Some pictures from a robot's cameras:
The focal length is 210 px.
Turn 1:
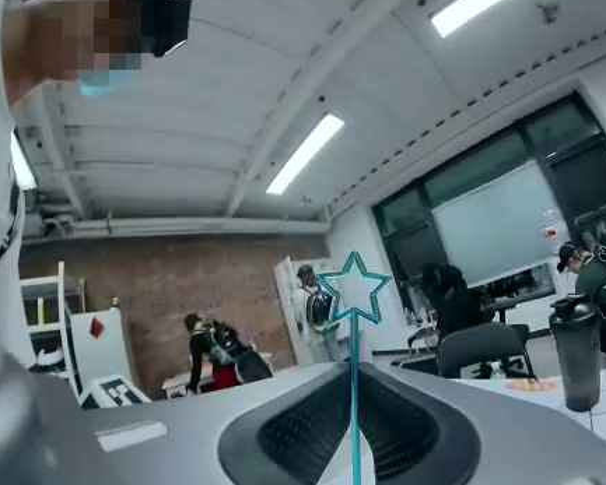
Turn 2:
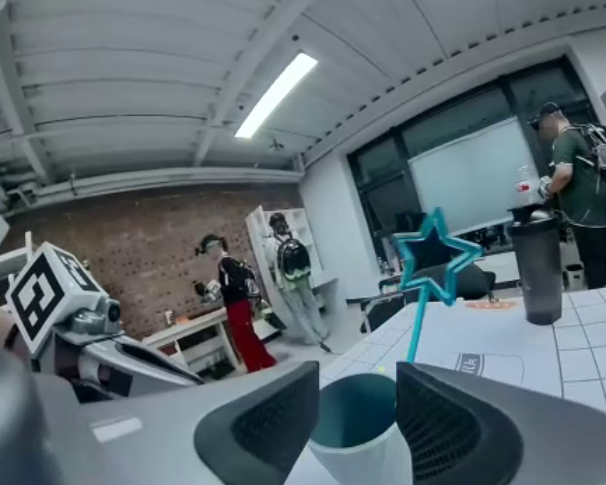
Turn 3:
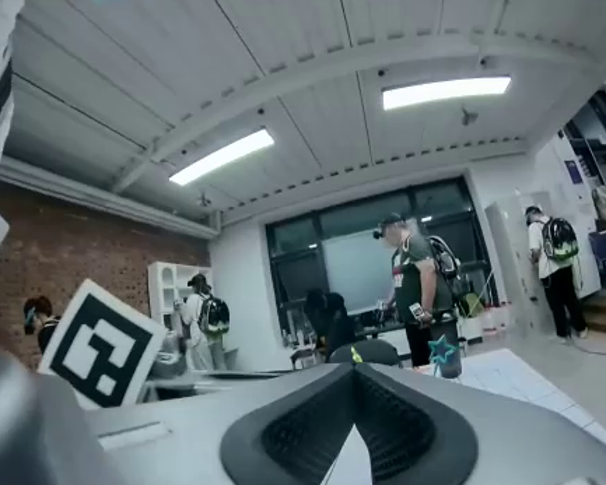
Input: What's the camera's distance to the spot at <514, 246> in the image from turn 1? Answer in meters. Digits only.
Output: 1.84
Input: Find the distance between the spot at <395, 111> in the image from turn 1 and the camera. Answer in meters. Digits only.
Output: 2.10
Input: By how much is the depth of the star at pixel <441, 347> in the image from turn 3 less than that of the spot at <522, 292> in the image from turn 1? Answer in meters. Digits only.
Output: 1.26
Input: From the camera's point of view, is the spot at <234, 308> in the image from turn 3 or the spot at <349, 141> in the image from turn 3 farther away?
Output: spot at <234, 308> in the image from turn 3
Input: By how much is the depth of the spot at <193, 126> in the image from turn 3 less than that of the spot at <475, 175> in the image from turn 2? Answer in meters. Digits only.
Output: 0.35
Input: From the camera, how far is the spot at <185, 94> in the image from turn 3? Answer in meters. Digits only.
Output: 1.67
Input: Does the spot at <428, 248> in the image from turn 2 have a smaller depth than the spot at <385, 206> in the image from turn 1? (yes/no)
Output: yes
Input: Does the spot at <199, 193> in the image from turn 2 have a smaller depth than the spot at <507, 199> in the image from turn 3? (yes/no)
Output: no
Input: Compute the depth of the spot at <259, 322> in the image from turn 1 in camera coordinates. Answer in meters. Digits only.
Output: 3.14
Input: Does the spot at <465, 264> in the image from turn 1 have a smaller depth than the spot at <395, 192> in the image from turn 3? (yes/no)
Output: yes
